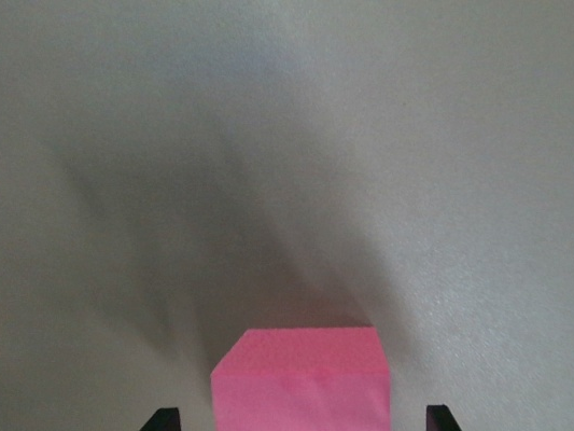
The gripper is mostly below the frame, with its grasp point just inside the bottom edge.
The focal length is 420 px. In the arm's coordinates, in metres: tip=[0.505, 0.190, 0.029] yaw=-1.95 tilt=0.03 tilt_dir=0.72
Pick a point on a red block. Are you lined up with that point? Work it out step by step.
Red block: pixel (304, 421)
Going straight down, the gripper lands at: (304, 412)
Error right in the picture: about 0.002 m
Error up in the picture: about 0.011 m, after correcting for the viewing angle (in raw pixels, the point is below the landing spot)
Picture right, in the arm's axes = (cos(yaw), sin(yaw)) = (cos(-1.95), sin(-1.95)) = (-0.370, -0.929)
Picture up, in the arm's axes = (-sin(yaw), cos(yaw)) = (0.929, -0.370)
Move = error right * picture right + error up * picture up = 0.002 * (-0.370, -0.929) + 0.011 * (0.929, -0.370) = (0.009, -0.006) m
Goal = tip + move = (0.505, 0.190) + (0.009, -0.006) = (0.514, 0.184) m
Distance to move = sqrt(0.009^2 + (-0.006)^2) = 0.011 m
Lined up (within 0.02 m)? 0.011 < 0.02, so yes
